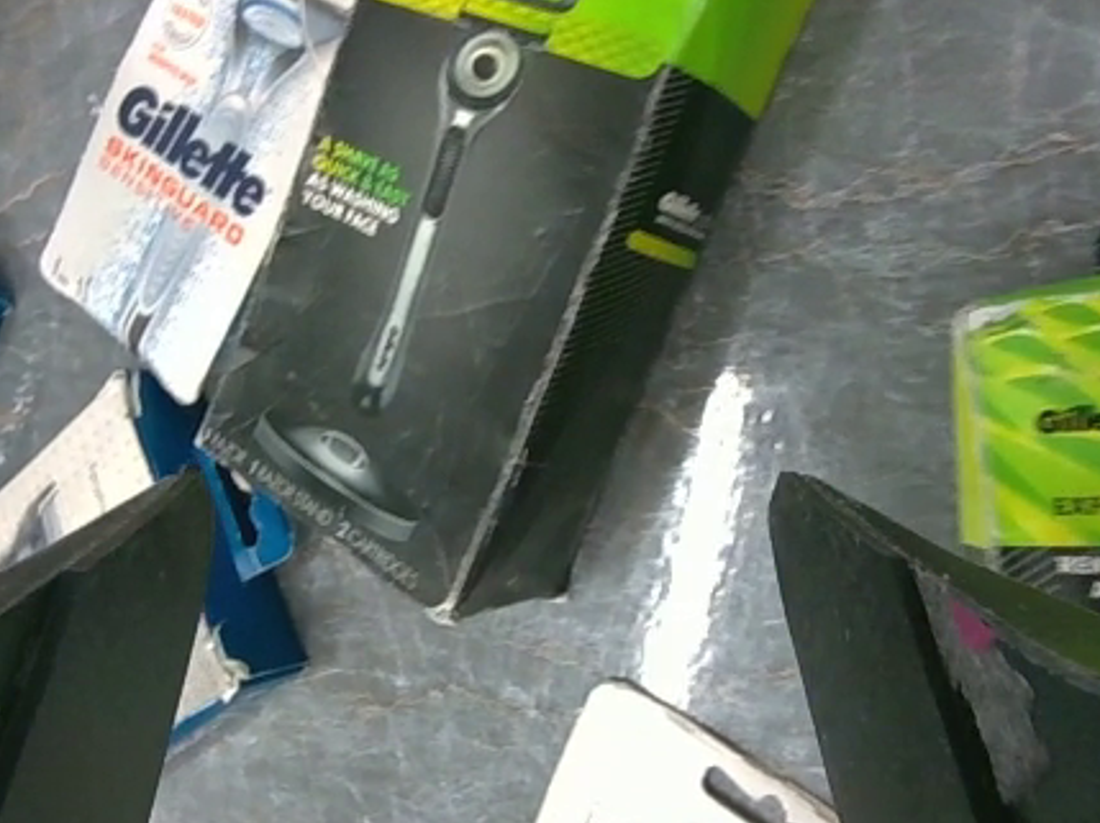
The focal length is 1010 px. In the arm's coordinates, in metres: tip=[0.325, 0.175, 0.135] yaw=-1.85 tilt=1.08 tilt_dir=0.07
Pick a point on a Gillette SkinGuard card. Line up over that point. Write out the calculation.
Gillette SkinGuard card: pixel (180, 191)
Where the gripper would land: (756, 486)
Offset right in the picture ~ -0.189 m
Offset up in the picture ~ 0.100 m
Picture right, in the arm's axes = (cos(yaw), sin(yaw)) = (cos(-1.85), sin(-1.85)) = (-0.276, -0.961)
Picture up, in the arm's axes = (-sin(yaw), cos(yaw)) = (0.961, -0.276)
Move = offset right * picture right + offset up * picture up = -0.189 * (-0.276, -0.961) + 0.100 * (0.961, -0.276) = (0.148, 0.154) m
Target = tip + move = (0.325, 0.175) + (0.148, 0.154) = (0.473, 0.329) m
Distance to move = sqrt(0.148**2 + 0.154**2) = 0.214 m
Lined up already (within 0.02 m)? 0.214 >= 0.02, so no
